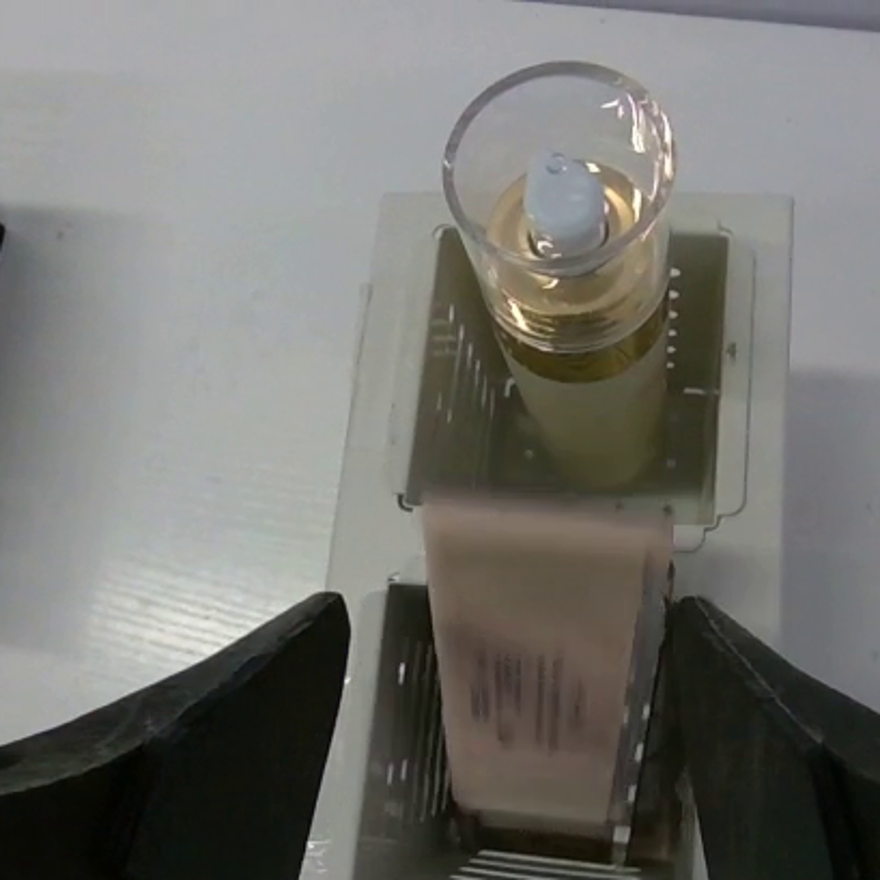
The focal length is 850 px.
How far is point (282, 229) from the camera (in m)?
0.38
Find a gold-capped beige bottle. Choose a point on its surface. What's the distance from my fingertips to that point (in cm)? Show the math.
Where the fingertips would meet: pixel (506, 619), depth: about 14.9 cm
Gold-capped beige bottle: pixel (560, 155), depth: about 15.4 cm
Ahead = object depth - fingertip depth = 15.4 - 14.9 = 0.5 cm
Right of the fingertips: about 1.0 cm
Down from the fingertips: about -8.4 cm
Distance = sqrt(ahead^2 + right^2 + down^2) = sqrt(0.5^2 + 1.0^2 + (-8.4)^2) = 8.5 cm
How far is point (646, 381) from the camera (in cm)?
20.7
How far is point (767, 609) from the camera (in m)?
0.19
